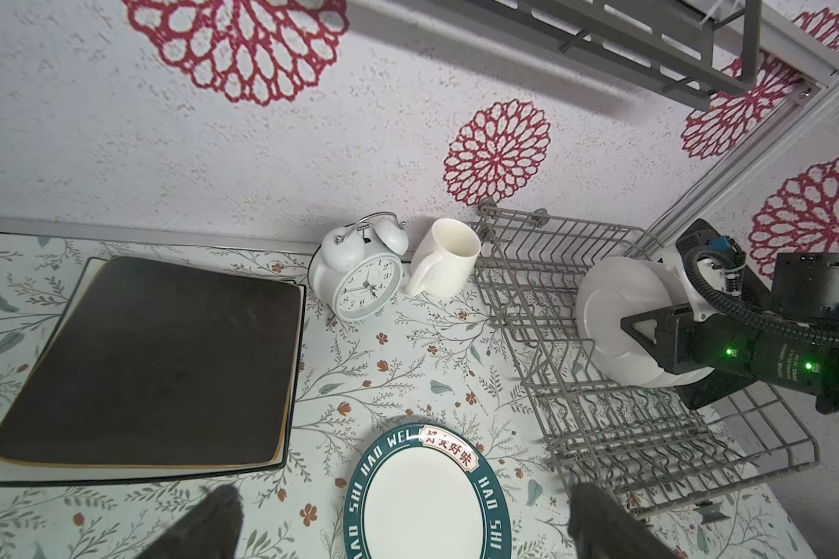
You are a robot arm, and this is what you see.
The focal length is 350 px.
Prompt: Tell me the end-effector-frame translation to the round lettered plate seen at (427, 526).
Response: Go 11mm to the right, 257mm down and 156mm forward.

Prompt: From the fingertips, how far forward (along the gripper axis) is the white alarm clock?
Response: Looks like 278mm.

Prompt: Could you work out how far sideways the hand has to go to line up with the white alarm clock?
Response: Something like 64mm to the left.

